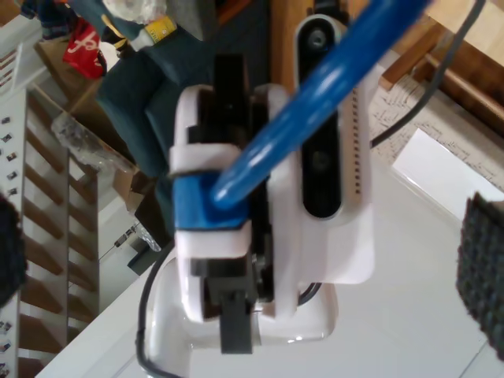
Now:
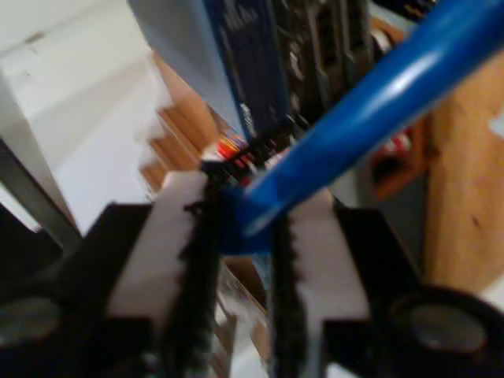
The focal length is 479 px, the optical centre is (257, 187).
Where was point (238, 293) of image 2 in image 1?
[90, 143]
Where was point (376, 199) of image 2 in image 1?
[220, 23]
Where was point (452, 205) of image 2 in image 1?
[293, 27]
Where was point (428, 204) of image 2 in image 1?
[272, 29]
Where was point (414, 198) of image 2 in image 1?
[258, 22]
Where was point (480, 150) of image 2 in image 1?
out of view
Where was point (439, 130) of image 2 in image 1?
out of view
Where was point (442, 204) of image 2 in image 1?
[284, 27]
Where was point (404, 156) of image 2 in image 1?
out of view
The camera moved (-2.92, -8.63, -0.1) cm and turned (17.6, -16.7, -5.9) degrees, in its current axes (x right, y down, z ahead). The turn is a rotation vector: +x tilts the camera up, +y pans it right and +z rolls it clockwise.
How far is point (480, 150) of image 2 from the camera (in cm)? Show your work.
Match in image 1: out of view, so can't triangulate
Depth by eye ≈ 206.0 cm
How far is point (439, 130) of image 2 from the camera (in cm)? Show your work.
Match in image 1: out of view, so can't triangulate
Depth by eye ≈ 223.8 cm
